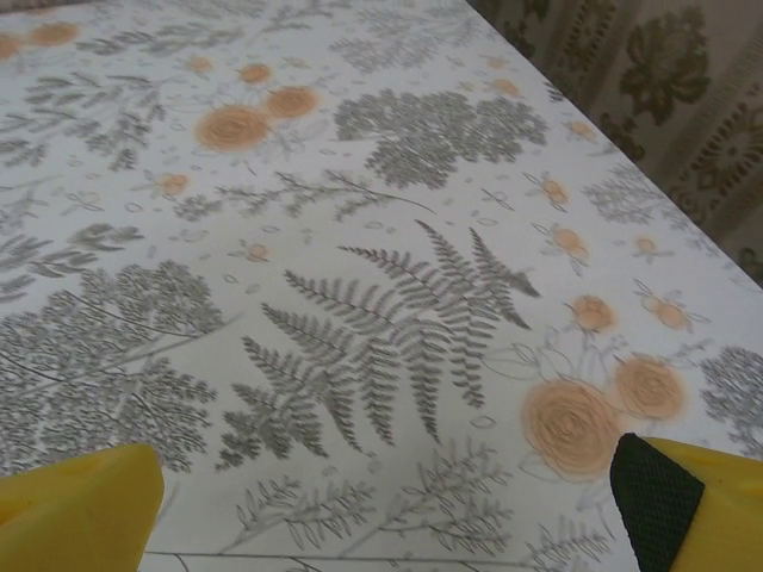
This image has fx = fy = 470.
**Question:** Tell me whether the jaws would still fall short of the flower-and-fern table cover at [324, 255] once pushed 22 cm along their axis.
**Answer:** No.

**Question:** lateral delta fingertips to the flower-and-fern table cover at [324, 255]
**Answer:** The left-right offset of the flower-and-fern table cover at [324, 255] with respect to the end effector is 29 mm to the left.

